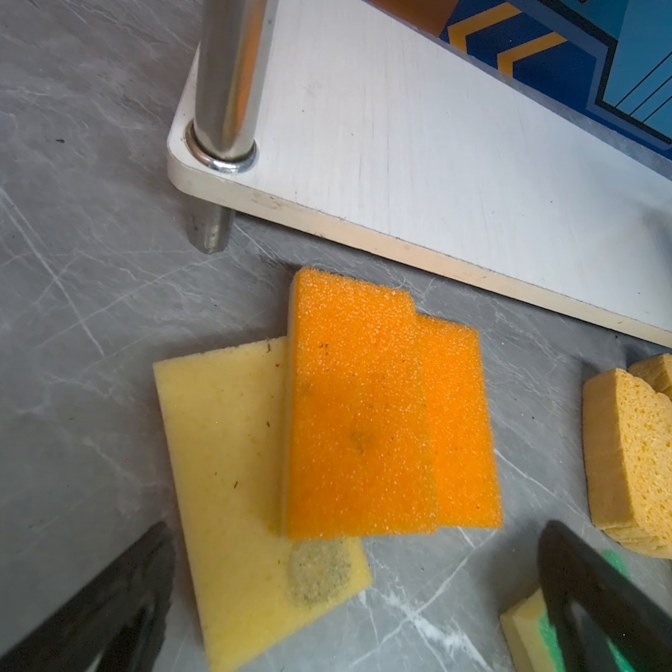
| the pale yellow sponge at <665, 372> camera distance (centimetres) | 32.0 |
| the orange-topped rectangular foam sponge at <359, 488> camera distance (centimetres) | 15.9 |
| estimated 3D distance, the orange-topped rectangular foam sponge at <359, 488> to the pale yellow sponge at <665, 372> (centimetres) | 30.8 |
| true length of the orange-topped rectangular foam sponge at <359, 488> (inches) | 4.4 |
